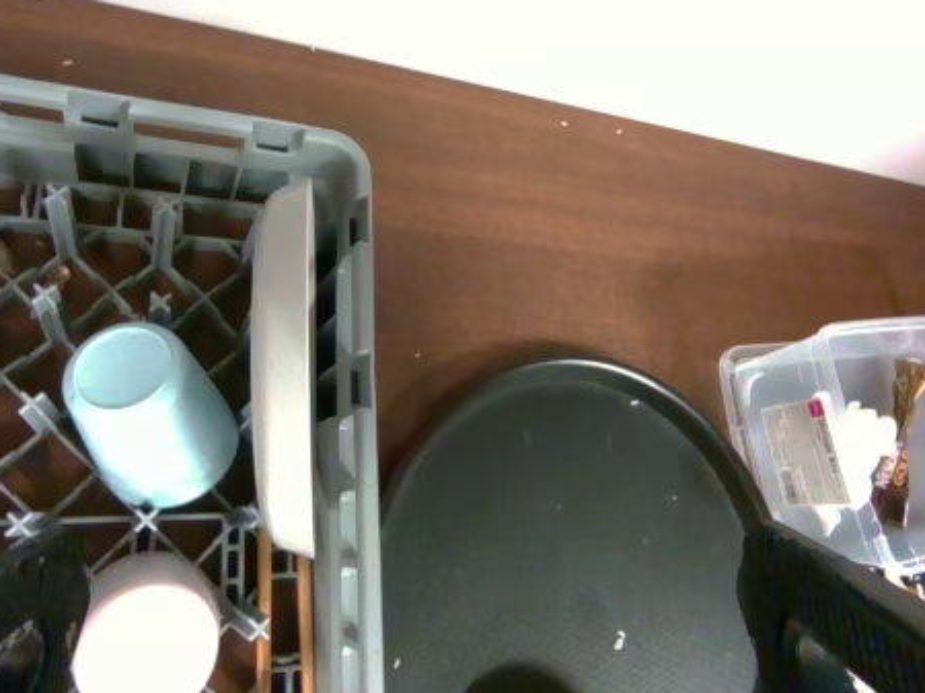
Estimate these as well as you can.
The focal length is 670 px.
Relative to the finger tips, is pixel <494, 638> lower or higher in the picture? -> Lower.
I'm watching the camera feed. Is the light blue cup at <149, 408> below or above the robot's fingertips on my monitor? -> Above.
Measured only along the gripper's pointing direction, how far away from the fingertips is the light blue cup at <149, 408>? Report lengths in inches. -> About 7.2 inches.
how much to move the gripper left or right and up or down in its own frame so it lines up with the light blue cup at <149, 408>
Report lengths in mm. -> 121 millimetres to the left, 94 millimetres down.
